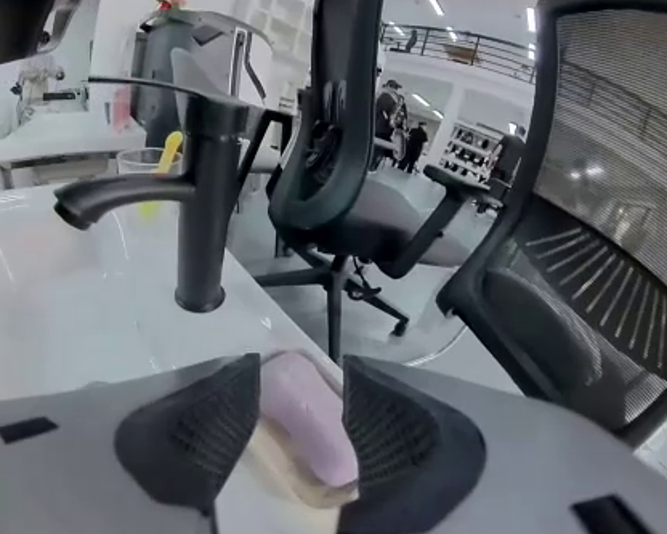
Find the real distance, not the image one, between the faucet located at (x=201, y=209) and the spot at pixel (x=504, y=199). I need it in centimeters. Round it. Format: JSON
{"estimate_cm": 49}
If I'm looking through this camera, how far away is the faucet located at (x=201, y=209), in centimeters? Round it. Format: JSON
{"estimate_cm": 15}
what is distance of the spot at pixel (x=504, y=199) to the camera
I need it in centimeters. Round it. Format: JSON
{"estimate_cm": 40}
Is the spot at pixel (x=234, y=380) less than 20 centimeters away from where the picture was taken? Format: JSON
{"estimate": true}
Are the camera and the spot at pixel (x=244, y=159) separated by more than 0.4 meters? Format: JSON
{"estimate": true}
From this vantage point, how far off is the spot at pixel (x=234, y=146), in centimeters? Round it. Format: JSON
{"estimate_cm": 14}
